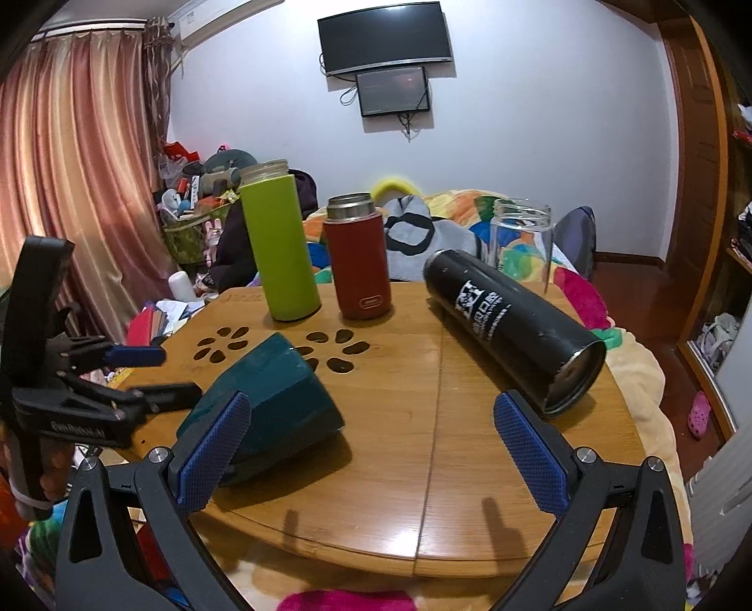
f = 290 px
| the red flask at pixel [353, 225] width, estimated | 6 centimeters |
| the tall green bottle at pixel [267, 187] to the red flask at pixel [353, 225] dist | 10 centimeters |
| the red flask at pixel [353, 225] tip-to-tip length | 13 centimeters |
